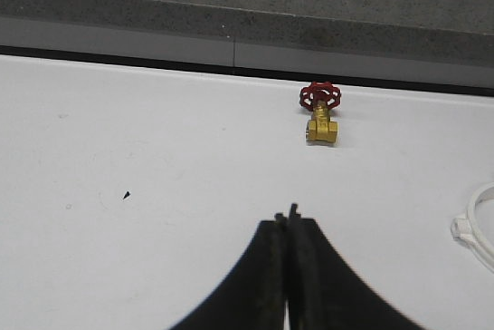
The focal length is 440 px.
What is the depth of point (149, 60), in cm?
60.5
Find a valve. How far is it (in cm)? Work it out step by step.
Position in the image: (321, 96)
Endpoints: (316, 139), (321, 82)
Apparent size = √((321 − 316)² + (139 − 82)²) = 57 px
True size ≈ 7.1 cm
Depth = focal length × true size ÷ apparent size = 440 × 7.1 ÷ 57 = 54.8 cm
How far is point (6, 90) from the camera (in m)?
0.54
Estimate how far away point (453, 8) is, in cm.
61.2
